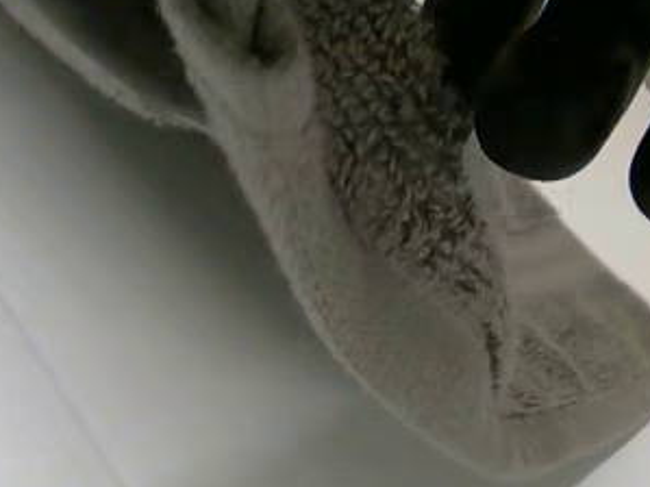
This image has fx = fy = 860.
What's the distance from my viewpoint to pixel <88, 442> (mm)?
Close to 252 mm.
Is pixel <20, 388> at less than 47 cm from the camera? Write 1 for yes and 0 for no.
1
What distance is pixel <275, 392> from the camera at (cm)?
Roughly 29.4 cm.
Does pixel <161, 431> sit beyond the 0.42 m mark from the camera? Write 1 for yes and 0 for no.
0
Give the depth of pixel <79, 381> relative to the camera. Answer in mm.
265 mm.
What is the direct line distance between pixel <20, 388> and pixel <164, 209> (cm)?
That's roughly 9.4 cm.
